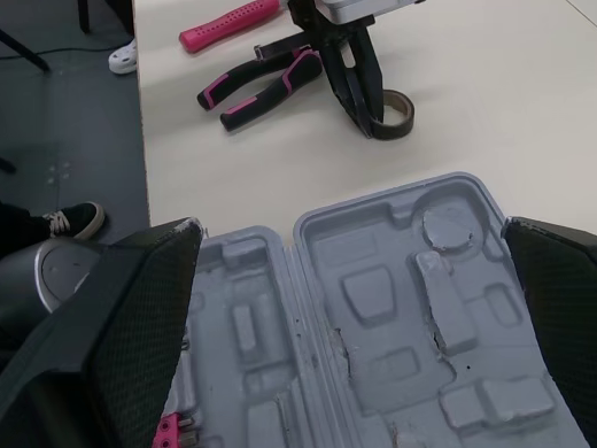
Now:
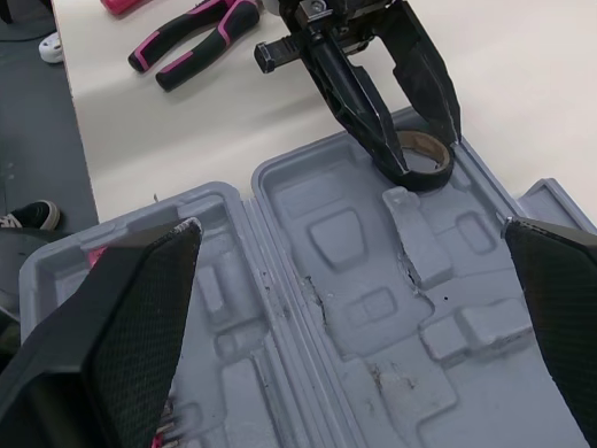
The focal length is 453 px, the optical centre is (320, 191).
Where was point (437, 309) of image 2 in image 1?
[459, 377]
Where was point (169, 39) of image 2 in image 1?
[236, 82]
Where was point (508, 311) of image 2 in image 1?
[528, 389]
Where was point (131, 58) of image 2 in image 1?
[200, 96]
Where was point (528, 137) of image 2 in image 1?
[566, 214]
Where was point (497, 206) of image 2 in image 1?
hidden
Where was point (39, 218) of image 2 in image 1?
[85, 219]
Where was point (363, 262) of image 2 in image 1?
[391, 320]
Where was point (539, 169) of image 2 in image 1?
hidden
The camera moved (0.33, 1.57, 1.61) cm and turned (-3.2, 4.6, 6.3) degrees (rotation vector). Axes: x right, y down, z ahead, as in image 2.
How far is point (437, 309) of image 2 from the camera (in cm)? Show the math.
Same point in image 1: (459, 377)
Lens distortion: small
With the camera's turn undone = (459, 377) rotated by (3.2, -4.6, -6.3) degrees = (435, 331)
Shift in y = 331 − 309 = 22 px
Pixels from centre = 331 − 191 = 140 px
Depth = (focal length × move down − pixels from centre × move ahead) ÷ shift = (453 × 1.57 − 140 × 1.61) ÷ 22 = (711.21 − 225.4) ÷ 22 = 485.81 ÷ 22 = 22.1 cm
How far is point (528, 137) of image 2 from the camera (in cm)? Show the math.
Same point in image 1: (566, 214)
Lens distortion: small
With the camera's turn undone = (566, 214) rotated by (3.2, -4.6, -6.3) degrees = (521, 164)
Shift in y = 164 − 137 = 27 px
Pixels from centre = 164 − 191 = -27 px
Depth = (focal length × move down − pixels from centre × move ahead) ÷ shift = (453 × 1.57 − (-27) × 1.61) ÷ 27 = (711.21 − (-43.47)) ÷ 27 = 754.68 ÷ 27 = 28.0 cm
